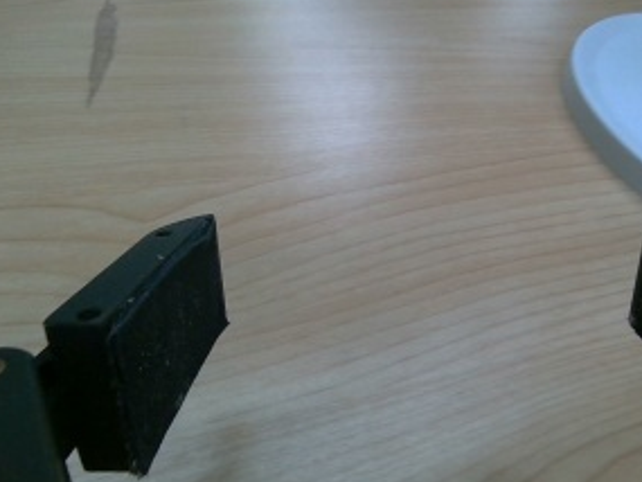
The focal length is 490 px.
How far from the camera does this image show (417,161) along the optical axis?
18.9 centimetres

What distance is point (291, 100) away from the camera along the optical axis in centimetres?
21.0

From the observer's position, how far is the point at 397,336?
13.8cm

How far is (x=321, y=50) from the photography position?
0.784 feet

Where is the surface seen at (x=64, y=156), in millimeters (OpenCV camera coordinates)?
(-88, -29, 180)

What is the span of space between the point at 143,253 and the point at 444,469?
85 mm

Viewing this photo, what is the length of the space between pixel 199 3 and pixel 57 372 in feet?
0.79

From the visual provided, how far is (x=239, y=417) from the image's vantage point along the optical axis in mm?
123

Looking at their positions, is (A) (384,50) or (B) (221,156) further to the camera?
(A) (384,50)

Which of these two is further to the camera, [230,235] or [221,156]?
[221,156]

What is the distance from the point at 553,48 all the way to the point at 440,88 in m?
0.09

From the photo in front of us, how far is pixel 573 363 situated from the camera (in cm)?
13.4

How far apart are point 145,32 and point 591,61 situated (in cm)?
21.8

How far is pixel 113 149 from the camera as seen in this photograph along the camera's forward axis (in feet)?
0.60

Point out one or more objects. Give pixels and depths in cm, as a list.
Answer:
- wooden table [352, 134]: 19.8 cm

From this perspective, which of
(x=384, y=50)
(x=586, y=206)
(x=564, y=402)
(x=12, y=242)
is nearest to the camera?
(x=564, y=402)

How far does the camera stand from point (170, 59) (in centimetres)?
22.5

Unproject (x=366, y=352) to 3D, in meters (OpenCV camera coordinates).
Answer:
(0.013, 0.031, 0.135)
